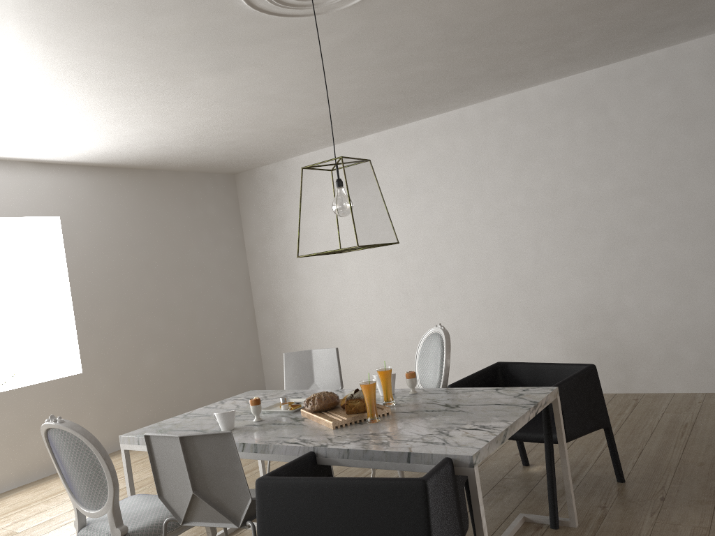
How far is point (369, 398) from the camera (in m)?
2.39
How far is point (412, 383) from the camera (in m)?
2.83
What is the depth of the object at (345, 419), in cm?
262.3
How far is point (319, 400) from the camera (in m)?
2.63
